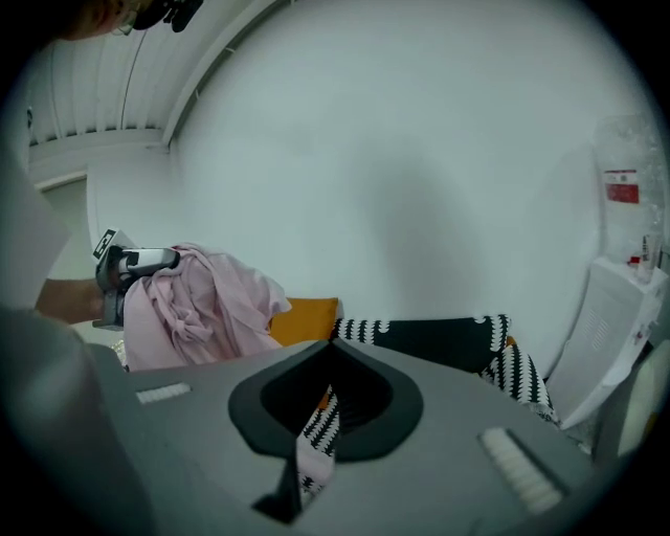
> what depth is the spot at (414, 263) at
22.0 inches
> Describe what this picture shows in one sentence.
A fisheye view over a grey gripper shows a pale wall, a crumpled pink cloth beside an arm and a hand-held device, a mustard-coloured item, black-and-white patterned fabric, and a white object with clear plastic packaging on the right.
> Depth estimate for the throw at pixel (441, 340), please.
20.8 inches
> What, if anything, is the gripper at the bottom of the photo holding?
The gripper does not appear to be holding anything.
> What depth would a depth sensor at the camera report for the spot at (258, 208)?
32.3 inches
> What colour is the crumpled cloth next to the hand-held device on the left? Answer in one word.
Pink
